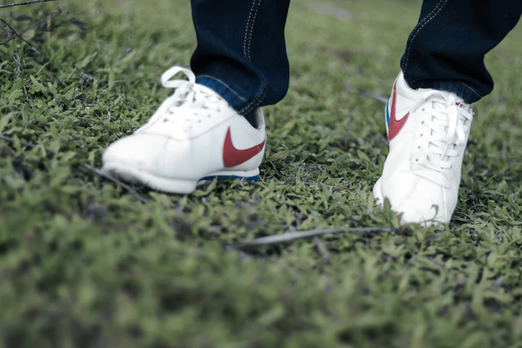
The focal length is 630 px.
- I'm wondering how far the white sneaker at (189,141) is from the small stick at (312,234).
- About 23.7 cm.
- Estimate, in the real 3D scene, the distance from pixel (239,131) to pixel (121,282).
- About 37.5 cm.
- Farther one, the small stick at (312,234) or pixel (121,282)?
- The small stick at (312,234).
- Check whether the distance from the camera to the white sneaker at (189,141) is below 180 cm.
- Yes.
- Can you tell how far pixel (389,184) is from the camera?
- About 108.1 cm.
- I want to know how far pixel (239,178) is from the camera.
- About 108.7 cm.
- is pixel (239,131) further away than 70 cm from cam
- Yes.
